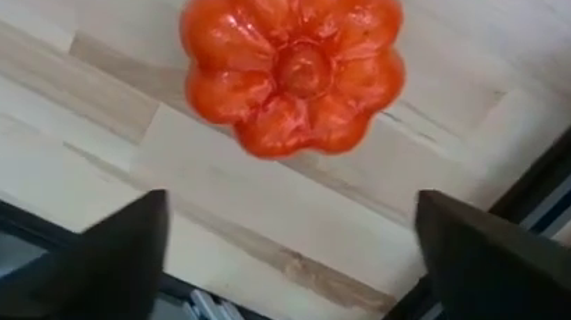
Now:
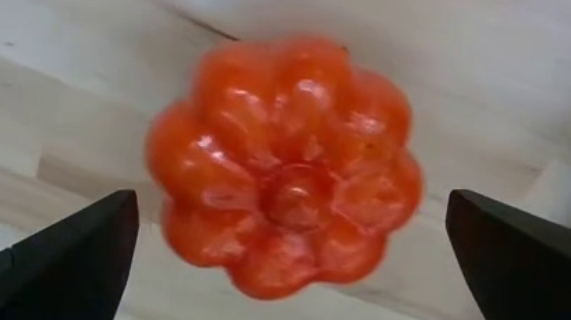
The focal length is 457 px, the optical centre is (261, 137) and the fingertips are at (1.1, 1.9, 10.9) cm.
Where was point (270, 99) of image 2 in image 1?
out of view
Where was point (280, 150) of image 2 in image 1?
[295, 29]
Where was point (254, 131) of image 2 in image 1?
[275, 10]
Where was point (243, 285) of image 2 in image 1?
[247, 144]
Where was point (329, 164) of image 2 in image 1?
[333, 44]
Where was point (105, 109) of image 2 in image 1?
out of view
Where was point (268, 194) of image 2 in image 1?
[280, 63]
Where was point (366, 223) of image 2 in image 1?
[356, 99]
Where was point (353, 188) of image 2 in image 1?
[349, 68]
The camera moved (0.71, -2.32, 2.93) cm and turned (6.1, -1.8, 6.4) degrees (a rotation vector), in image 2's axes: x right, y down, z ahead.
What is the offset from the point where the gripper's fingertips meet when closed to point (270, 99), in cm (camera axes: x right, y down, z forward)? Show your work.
Same point in image 1: out of view, so can't triangulate
Estimated depth ≈ 11.7 cm
Right of the camera = (x - centre x) × depth / focal length = (270 - 261) × 11.7 / 457 = 0.2 cm
Down from the camera = (y - centre y) × depth / focal length = (99 - 137) × 11.7 / 457 = -1.0 cm
Offset = (right, down, depth) - fingertips = (0.2, -1.0, 11.7) - (1.1, 1.9, 10.9) = (-0.9, -2.9, 0.8) cm
Is that point where the fingertips would close? no
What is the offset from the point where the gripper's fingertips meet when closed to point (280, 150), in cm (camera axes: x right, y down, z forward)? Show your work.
Same point in image 1: (295, 29)
Lens distortion: small
Corrected for the turn = (295, 29) rotated by (-6.1, 1.8, -6.4) degrees = (299, 75)
Parallax in y = 75 - 150 = -75 px
Pixels from centre = 75 - 137 = -62 px
Depth = (focal length × move down - pixels from centre × move ahead) / parallax = (457 × (-2.32) - (-62) × 2.93) / (-75) = (-1060.24 - (-181.66)) / (-75) = -878.58 / (-75) = 11.7 cm
Right of the camera = (x - centre x) × depth / focal length = (280 - 261) × 11.7 / 457 = 0.5 cm
Down from the camera = (y - centre y) × depth / focal length = (150 - 137) × 11.7 / 457 = 0.3 cm
Offset = (right, down, depth) - fingertips = (0.5, 0.3, 11.7) - (1.1, 1.9, 10.9) = (-0.6, -1.6, 0.8) cm
Is that point where the fingertips would close? maybe
